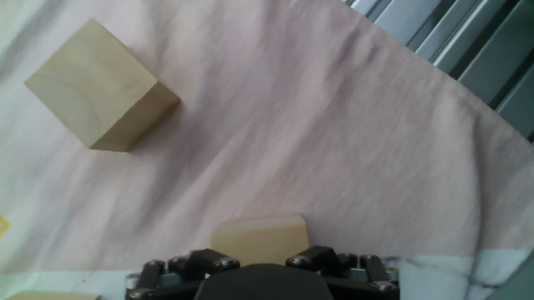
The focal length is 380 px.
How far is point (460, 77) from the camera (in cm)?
29.8
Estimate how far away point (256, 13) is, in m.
0.297
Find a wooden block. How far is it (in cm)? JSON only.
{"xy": [103, 94], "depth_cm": 23.3}
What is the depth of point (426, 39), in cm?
29.9
